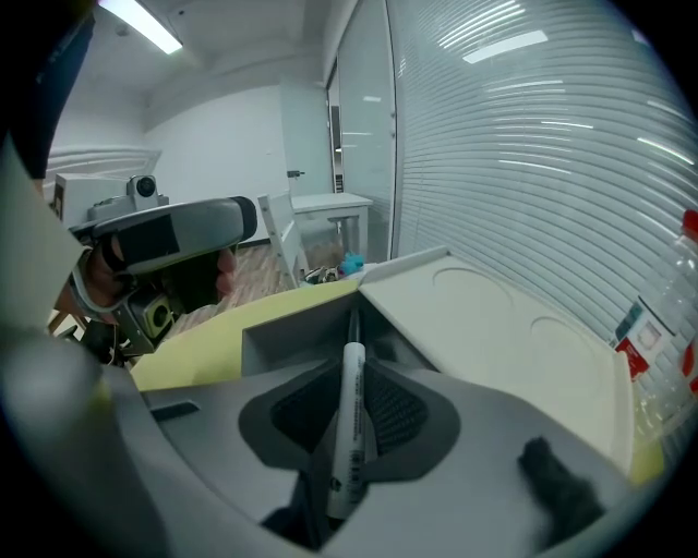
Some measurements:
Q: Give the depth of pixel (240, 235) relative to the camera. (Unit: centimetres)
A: 7.9 cm
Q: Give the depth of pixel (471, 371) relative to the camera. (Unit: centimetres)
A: 7.6 cm
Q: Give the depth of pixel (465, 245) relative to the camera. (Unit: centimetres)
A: 45.9 cm
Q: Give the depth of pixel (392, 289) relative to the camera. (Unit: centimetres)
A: 14.5 cm
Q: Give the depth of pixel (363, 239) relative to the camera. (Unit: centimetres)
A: 104.9 cm
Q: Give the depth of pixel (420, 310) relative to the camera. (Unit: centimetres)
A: 12.1 cm
